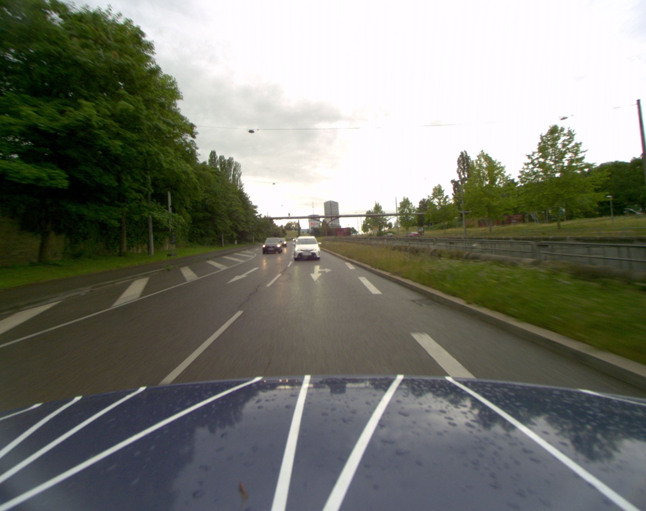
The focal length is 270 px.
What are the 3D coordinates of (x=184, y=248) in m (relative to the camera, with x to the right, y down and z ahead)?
(-17.09, -0.88, 32.61)

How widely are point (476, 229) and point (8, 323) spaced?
255 ft

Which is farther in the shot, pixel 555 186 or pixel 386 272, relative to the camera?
pixel 555 186

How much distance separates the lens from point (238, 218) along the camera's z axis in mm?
47657

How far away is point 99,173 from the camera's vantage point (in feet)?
39.7

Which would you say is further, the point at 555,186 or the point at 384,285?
the point at 555,186

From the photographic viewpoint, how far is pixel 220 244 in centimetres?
4452

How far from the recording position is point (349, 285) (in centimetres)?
952

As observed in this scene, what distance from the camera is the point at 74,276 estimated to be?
36.5 feet

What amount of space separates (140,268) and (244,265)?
18.7 ft

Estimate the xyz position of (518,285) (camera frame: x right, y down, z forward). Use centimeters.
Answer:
(373, 57, 557)

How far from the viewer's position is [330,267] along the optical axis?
1489 cm

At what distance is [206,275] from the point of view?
42.4 ft

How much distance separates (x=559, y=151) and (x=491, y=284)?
4217 cm

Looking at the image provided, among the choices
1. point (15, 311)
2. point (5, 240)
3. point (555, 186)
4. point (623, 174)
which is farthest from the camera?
point (623, 174)

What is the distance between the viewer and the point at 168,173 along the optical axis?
21359 millimetres

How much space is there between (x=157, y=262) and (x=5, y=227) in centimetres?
717

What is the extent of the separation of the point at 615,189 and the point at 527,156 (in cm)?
3889

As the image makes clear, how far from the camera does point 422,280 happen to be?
8.18 m

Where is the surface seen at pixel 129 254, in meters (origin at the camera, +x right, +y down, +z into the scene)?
(-14.49, -0.04, 19.67)

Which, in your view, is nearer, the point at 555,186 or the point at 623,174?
the point at 555,186

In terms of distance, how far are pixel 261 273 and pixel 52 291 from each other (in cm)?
734

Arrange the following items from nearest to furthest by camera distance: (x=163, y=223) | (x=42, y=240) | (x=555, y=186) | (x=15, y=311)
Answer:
1. (x=15, y=311)
2. (x=42, y=240)
3. (x=163, y=223)
4. (x=555, y=186)
